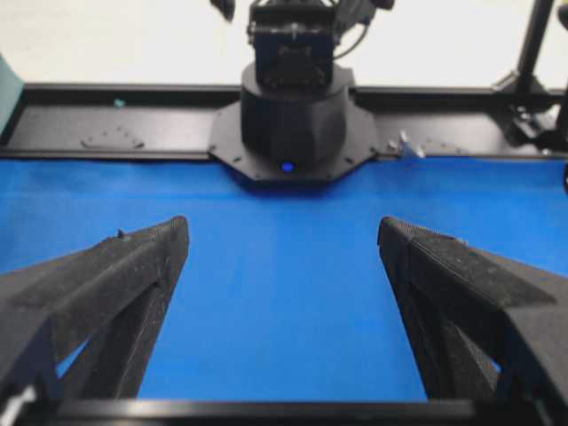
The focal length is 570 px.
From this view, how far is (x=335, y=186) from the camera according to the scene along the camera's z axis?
618 millimetres

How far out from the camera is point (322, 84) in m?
0.607

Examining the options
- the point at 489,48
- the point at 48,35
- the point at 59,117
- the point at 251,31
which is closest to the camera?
the point at 251,31

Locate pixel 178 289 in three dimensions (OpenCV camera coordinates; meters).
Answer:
(-0.086, 0.073, 0.512)

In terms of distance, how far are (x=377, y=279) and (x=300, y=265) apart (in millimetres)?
73

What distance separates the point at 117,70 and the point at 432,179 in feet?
3.040

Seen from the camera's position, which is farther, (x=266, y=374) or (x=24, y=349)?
(x=266, y=374)

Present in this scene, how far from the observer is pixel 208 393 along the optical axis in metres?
0.430

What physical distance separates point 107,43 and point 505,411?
4.960 ft

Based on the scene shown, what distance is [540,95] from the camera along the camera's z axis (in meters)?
0.767

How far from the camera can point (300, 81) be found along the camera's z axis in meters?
0.605

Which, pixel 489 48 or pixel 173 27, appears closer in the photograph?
pixel 489 48

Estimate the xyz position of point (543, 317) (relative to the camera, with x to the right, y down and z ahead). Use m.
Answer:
(0.043, 0.017, 0.090)

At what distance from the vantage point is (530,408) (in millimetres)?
85

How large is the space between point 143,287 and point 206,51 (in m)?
1.372

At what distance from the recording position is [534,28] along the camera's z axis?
71.6 cm

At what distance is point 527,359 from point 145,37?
1516 millimetres

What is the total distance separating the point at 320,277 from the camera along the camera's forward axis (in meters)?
0.523

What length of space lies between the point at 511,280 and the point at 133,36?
1.514 metres

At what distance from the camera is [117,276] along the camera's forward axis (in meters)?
0.113

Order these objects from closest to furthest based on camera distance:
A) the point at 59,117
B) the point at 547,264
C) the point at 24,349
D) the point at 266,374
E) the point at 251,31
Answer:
the point at 24,349, the point at 266,374, the point at 547,264, the point at 251,31, the point at 59,117

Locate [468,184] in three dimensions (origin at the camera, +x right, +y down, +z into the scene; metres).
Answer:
(0.214, -0.028, 0.622)
